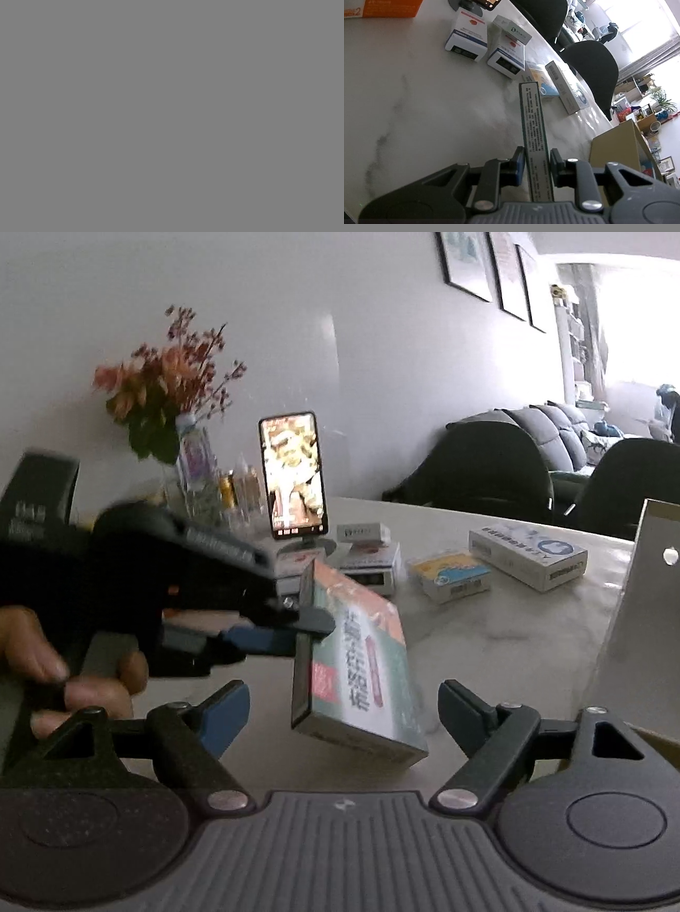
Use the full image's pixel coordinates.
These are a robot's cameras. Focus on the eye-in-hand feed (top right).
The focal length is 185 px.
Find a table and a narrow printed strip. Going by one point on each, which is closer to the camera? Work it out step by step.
Table: pixel (412, 79), depth ≈ 15.9 cm
Narrow printed strip: pixel (533, 134), depth ≈ 13.8 cm
Compare the depths: 13.8 < 15.9
Closer to the camera: narrow printed strip
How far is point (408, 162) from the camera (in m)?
0.123
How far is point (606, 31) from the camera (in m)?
3.894
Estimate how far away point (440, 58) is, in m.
0.199
